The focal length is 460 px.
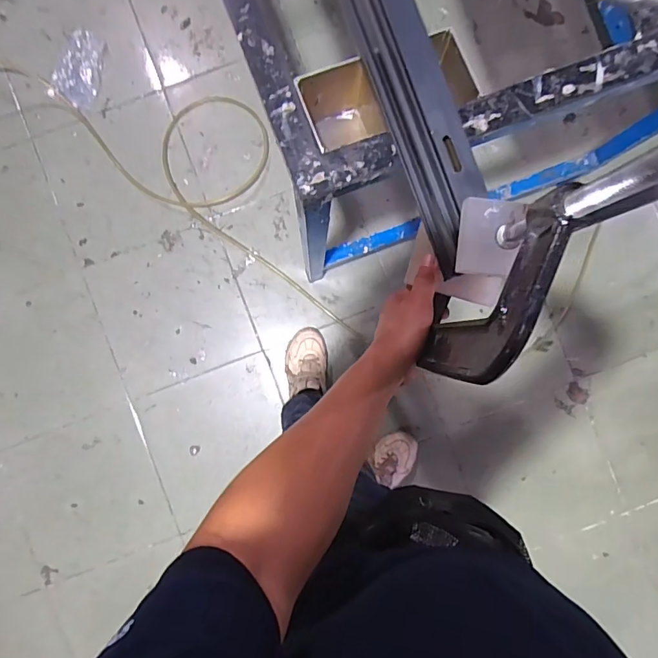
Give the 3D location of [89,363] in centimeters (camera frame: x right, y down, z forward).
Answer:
(-65.9, 9.6, 126.8)

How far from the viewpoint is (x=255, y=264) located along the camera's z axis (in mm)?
1303

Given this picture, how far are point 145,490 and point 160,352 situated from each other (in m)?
0.391

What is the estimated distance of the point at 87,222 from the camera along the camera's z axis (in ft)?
4.187

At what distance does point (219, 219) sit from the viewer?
1289 mm

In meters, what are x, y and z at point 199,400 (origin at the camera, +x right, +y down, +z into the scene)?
(-0.362, 0.199, 1.291)

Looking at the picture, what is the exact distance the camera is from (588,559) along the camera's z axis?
1.289 m

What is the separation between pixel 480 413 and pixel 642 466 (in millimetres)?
483

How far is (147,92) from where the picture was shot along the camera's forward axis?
1297 millimetres

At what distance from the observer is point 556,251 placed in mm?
280

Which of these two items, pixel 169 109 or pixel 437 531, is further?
pixel 169 109

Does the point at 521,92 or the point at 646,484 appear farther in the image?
the point at 646,484

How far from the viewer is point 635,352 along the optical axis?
1.303 metres

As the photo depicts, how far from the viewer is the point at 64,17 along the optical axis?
1.277m

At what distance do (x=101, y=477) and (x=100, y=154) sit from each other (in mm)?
897

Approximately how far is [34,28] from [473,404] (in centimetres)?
159.5

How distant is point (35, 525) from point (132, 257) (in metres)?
0.806

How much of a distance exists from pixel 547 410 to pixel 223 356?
3.026 feet

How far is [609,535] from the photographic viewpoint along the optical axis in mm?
1303

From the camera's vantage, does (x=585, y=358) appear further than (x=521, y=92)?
Yes

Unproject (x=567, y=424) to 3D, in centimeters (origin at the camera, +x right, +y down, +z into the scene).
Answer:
(67.2, 26.8, 131.2)
